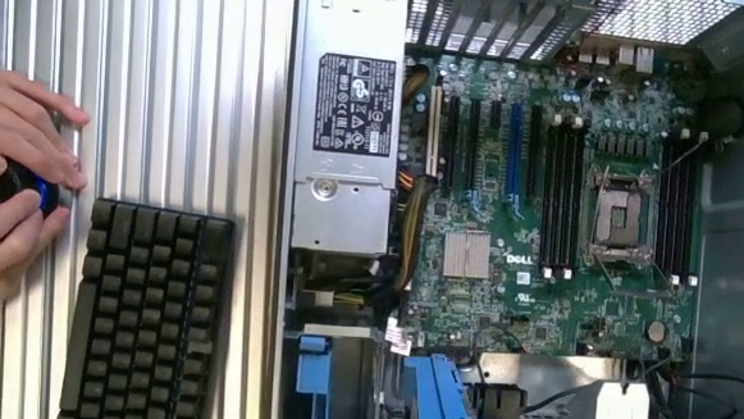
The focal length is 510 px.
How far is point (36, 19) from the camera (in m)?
0.466
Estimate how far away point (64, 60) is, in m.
0.469
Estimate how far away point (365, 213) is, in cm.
33.5
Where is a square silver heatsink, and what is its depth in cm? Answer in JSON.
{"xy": [468, 255], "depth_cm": 48.6}
